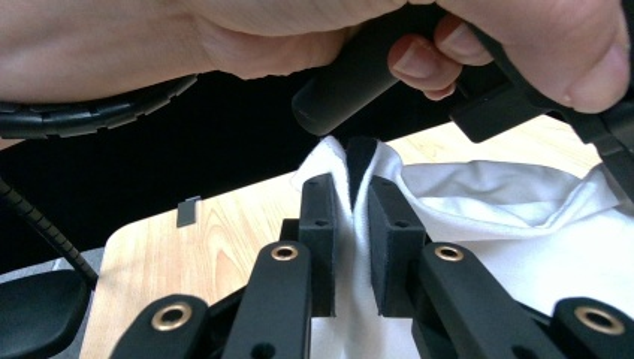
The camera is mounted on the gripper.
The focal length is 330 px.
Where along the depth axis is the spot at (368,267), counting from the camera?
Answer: 11.3cm
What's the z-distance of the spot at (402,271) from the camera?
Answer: 9.6cm
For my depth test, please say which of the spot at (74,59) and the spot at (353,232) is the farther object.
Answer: the spot at (353,232)
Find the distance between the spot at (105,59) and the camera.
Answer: 7.1cm
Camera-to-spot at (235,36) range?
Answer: 7.2cm
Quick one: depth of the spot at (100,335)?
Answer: 26.8cm
